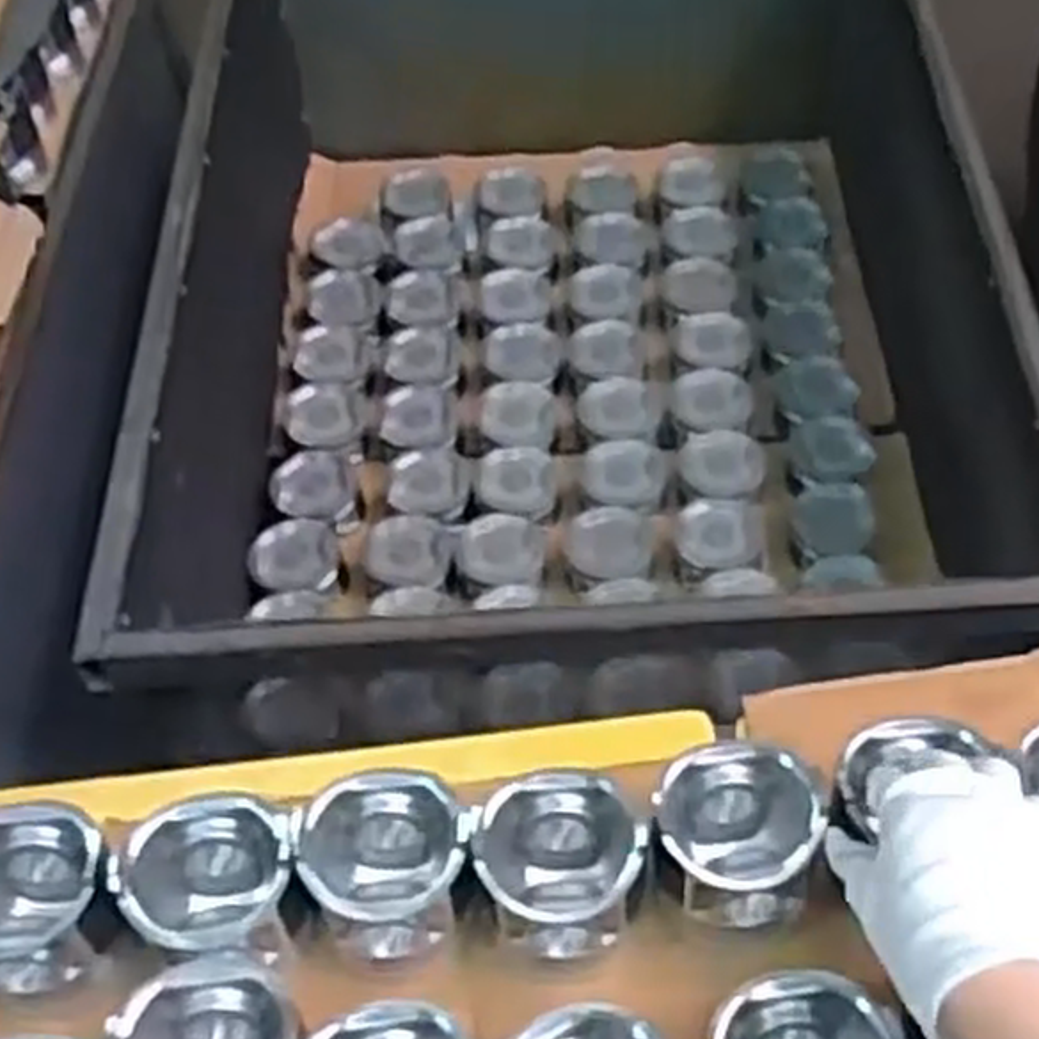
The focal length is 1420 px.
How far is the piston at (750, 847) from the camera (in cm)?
71.6
